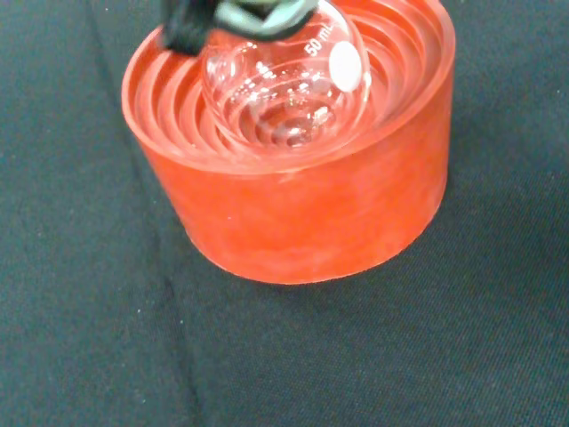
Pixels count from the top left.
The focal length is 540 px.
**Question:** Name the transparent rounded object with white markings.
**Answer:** A round-bottom glass flask

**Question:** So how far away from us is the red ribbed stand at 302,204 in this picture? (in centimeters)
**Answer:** 13.4

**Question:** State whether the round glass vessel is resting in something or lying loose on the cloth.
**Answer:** Resting in the red stand

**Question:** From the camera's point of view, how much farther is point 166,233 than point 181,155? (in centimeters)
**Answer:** 4.0

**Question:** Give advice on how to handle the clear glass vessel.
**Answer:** Grip it gently and lift it straight up, since glass can break easily.

